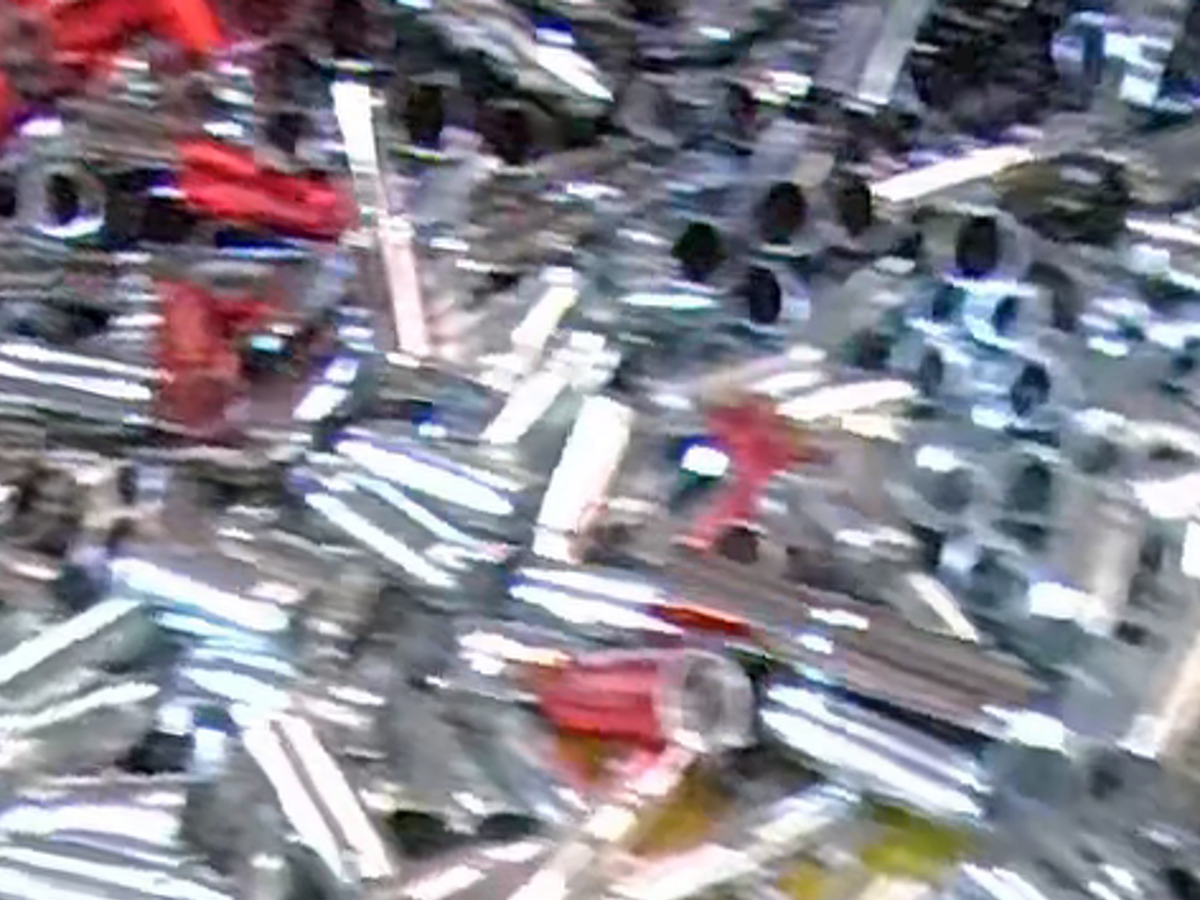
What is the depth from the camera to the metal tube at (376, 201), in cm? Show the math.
Edge pixels: (345, 79), (418, 357)
True size parallel to the image plane ≈ 11.2 cm
Size in the image = √((418 - 345)² + (357 - 79)²) = 287 px
Focal length ≈ 1620 px
Depth = focal length × true size / size in the image = 1620 × 11.2 / 287 = 63.2 cm
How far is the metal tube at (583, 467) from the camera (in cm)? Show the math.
Edge pixels: (614, 397), (550, 559)
True size parallel to the image plane ≈ 6.3 cm
Size in the image = √((614 - 550)² + (559 - 397)²) = 174 px
Depth = focal length × true size / size in the image = 1620 × 6.3 / 174 = 58.7 cm
